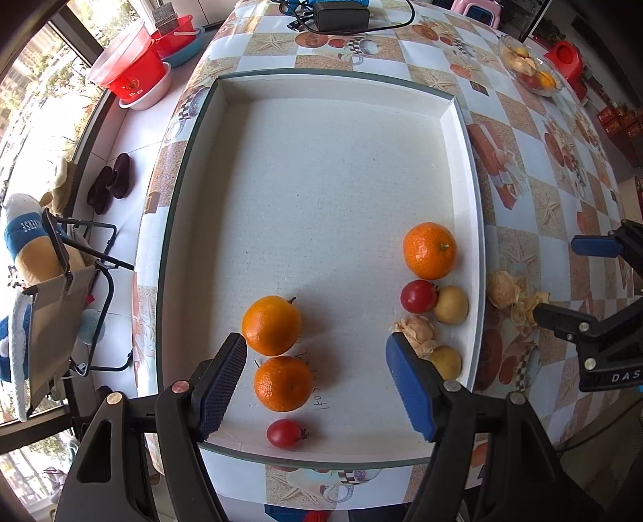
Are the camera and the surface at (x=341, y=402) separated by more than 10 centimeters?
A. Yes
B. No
A
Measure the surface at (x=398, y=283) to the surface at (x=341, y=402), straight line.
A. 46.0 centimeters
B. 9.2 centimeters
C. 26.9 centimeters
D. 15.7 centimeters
B
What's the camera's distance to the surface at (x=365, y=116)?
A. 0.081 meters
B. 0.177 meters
B
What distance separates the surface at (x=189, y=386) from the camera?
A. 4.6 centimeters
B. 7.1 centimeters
B
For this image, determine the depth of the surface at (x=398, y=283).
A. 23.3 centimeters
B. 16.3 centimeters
B
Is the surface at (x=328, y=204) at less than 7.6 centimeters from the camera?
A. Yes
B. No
B
